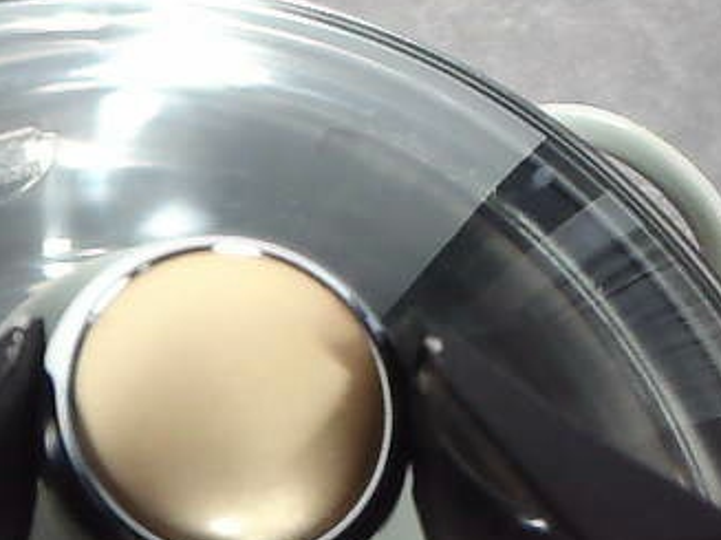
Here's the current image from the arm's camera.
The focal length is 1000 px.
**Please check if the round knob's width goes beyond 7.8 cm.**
no

